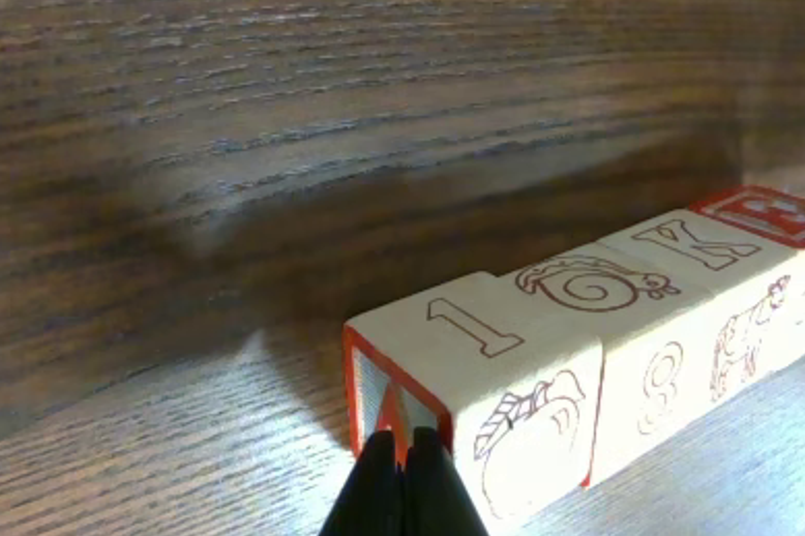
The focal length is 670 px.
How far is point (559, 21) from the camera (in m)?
0.12
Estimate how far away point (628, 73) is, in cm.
13.4
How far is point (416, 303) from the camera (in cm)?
11.6
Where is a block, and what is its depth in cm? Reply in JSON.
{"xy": [470, 363], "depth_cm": 9.8}
